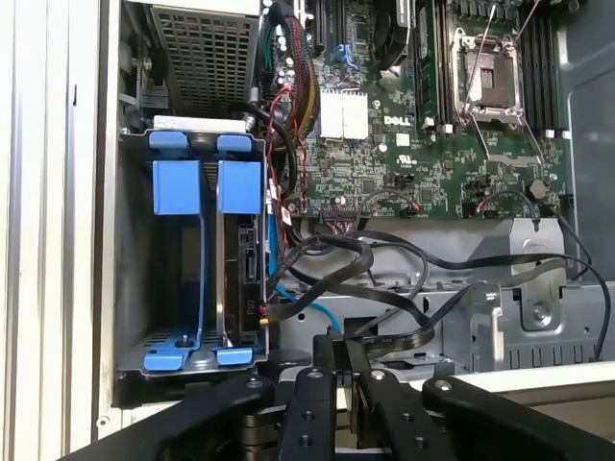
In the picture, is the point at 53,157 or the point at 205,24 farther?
the point at 53,157

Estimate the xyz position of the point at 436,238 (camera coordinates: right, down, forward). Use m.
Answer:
(0.128, 0.003, 0.374)

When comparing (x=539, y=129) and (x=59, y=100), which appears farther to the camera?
(x=539, y=129)

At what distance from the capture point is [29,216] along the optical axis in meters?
0.309

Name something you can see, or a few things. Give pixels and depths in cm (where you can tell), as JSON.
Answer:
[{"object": "disk", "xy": [246, 262], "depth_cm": 19.2}, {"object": "wire", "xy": [331, 318]}, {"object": "light blue cable", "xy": [314, 305]}, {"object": "flat black cable", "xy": [399, 338]}]

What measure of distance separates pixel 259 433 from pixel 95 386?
0.101 m

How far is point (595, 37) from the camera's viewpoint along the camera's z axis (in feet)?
1.239

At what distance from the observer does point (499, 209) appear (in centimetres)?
37.8

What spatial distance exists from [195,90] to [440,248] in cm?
26.2

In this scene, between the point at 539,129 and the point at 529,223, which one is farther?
the point at 539,129

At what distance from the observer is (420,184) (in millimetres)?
363

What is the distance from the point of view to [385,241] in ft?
1.184

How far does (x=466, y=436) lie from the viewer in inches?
3.70

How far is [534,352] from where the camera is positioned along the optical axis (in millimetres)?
282

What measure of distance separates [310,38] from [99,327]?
303mm

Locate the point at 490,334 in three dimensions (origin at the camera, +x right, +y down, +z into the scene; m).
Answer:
(0.104, 0.056, 0.214)

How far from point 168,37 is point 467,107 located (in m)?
0.293

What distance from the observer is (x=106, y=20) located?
0.553 ft
